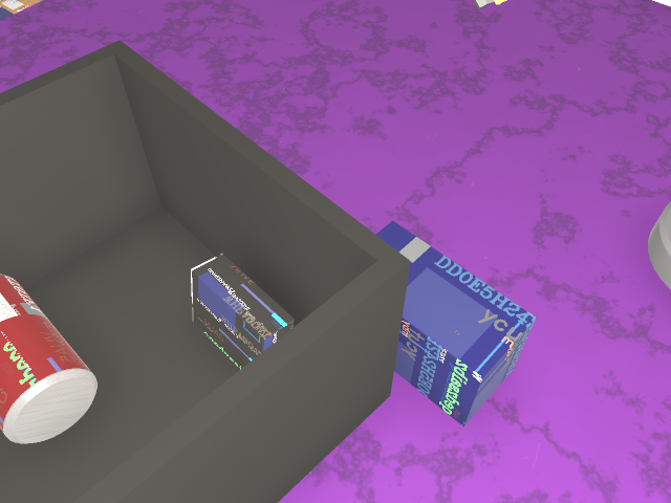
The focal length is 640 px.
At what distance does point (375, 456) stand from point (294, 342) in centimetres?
17.7

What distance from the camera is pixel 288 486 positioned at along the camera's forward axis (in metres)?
0.439

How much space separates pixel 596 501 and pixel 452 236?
0.832ft

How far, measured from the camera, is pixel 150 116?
499 millimetres

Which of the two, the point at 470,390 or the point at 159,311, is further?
the point at 159,311

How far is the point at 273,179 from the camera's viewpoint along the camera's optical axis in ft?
1.314

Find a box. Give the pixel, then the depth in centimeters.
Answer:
[235,310], 46.0 centimeters

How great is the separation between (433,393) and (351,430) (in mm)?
67

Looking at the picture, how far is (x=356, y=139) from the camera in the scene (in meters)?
0.677

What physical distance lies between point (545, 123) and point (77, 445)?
0.555 m

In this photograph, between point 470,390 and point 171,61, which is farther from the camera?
point 171,61

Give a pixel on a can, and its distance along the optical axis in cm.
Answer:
(14, 357), 43.5 cm

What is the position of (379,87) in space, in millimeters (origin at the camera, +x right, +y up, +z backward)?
(50, 190, -734)

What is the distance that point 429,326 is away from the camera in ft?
1.442

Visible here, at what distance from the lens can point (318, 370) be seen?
0.354 metres

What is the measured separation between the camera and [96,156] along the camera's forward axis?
0.526m

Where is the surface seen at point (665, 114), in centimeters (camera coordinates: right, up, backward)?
(37.1, 15.4, -70.5)

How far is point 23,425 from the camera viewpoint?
1.416 ft

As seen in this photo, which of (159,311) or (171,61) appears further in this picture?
(171,61)
